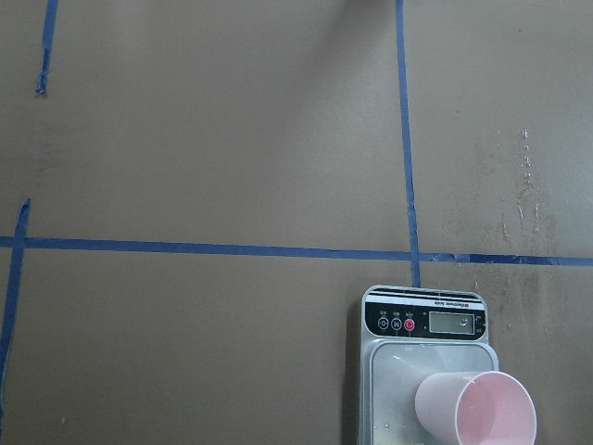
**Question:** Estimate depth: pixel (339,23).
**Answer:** 52.8cm.

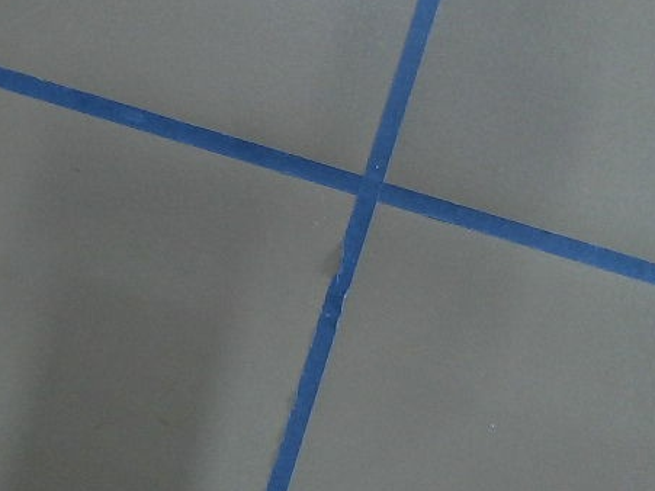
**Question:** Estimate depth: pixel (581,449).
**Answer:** 33.8cm.

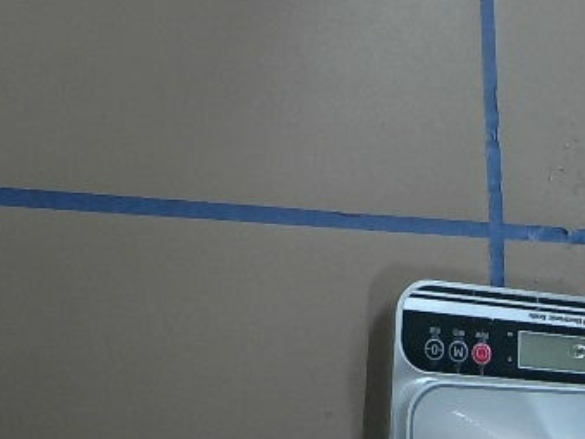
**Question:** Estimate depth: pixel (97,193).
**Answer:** 44.1cm.

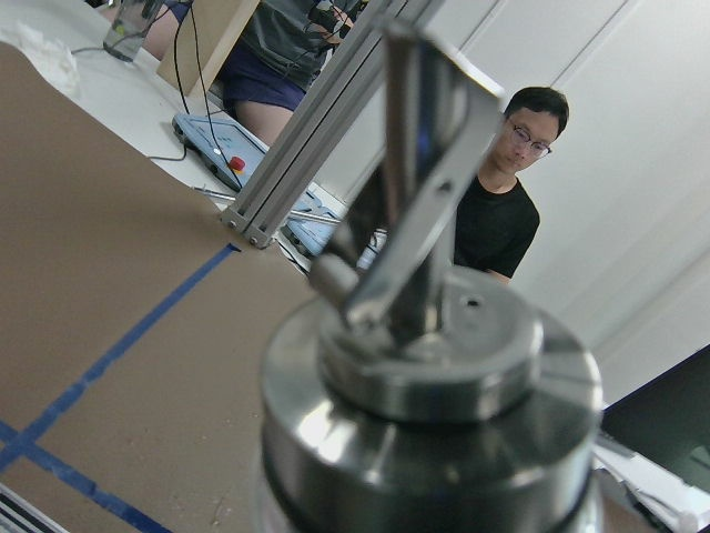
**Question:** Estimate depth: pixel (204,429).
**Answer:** 38.6cm.

